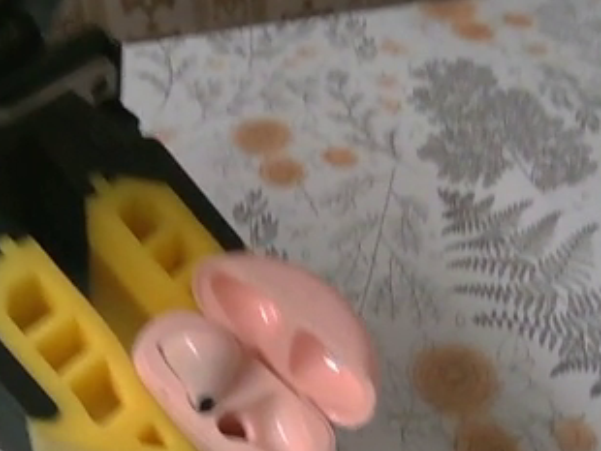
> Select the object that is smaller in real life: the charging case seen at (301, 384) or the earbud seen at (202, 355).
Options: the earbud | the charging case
the earbud
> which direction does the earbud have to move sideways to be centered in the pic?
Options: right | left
right
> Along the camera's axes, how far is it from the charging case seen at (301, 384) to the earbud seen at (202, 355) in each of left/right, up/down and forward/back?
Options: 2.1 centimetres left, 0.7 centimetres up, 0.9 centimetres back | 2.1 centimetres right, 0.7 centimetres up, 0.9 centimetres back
2.1 centimetres left, 0.7 centimetres up, 0.9 centimetres back
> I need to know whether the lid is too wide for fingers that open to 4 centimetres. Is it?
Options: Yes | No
No
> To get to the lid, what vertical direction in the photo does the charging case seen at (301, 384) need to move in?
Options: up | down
up
